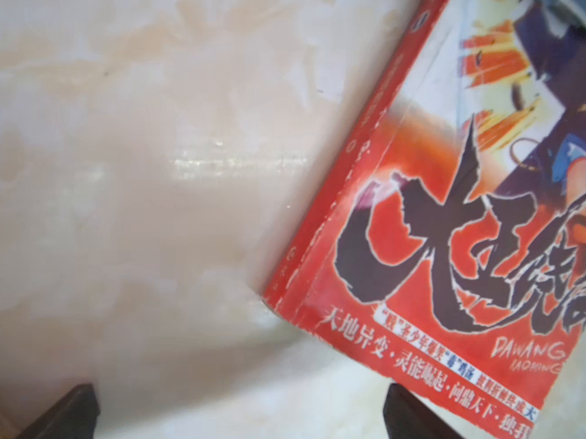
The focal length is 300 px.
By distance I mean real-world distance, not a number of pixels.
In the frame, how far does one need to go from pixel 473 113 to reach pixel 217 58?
0.09 metres

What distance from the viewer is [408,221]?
117 mm

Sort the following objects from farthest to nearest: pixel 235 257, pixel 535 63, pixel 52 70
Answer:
pixel 535 63
pixel 235 257
pixel 52 70

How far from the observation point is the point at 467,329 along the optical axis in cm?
13.7

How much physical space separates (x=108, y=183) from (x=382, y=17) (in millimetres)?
108

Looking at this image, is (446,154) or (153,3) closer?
(153,3)

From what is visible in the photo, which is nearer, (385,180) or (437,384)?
(385,180)

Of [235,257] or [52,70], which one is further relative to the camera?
[235,257]

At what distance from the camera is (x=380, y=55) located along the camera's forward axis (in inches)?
4.64

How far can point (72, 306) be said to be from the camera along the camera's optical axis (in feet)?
0.26

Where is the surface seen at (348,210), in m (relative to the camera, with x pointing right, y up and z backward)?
(0.017, 0.003, -0.106)

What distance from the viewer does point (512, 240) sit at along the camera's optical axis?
14.2 cm

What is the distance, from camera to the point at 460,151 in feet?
0.40

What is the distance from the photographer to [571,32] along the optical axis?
137 mm

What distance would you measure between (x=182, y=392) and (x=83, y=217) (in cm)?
6.6

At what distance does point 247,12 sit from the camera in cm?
9.2

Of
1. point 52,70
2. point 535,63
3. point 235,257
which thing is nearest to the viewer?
point 52,70

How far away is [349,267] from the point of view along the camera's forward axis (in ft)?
0.36

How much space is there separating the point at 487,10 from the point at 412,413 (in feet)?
0.41

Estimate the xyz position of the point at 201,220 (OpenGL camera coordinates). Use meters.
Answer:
(-0.030, 0.000, -0.094)

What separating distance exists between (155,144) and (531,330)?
17.5cm

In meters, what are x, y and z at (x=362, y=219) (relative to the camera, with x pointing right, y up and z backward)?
(0.022, 0.000, -0.109)

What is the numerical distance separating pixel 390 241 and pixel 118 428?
112 millimetres
